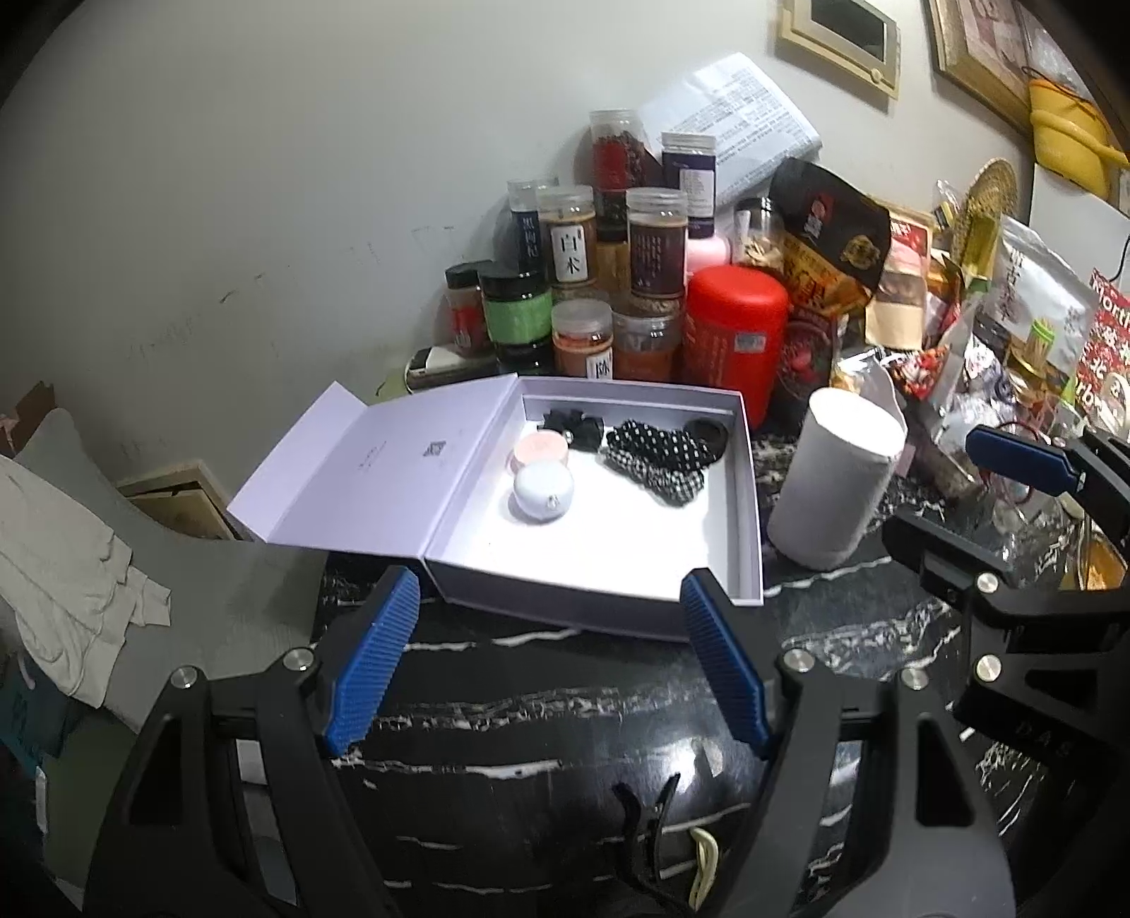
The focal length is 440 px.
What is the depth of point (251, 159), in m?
0.346
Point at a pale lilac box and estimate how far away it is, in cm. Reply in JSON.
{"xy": [751, 495], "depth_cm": 30.4}
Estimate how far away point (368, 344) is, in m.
0.547
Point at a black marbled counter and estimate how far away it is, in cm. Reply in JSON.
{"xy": [537, 714], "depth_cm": 25.1}
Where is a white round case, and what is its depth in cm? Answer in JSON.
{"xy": [542, 493], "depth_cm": 35.0}
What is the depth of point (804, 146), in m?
0.359
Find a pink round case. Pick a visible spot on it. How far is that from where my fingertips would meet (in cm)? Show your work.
Where the fingertips would meet: at (555, 572), depth ≈ 13.1 cm
Pink round case: at (541, 449), depth ≈ 40.3 cm
Forward = object depth - fingertip depth = 40.3 - 13.1 = 27.2 cm
Right of the fingertips ≈ -1.3 cm
Down from the fingertips ≈ -4.4 cm
Distance = sqrt(forward^2 + right^2 + down^2) = sqrt(27.2^2 + (-1.3)^2 + (-4.4)^2) = 27.6 cm
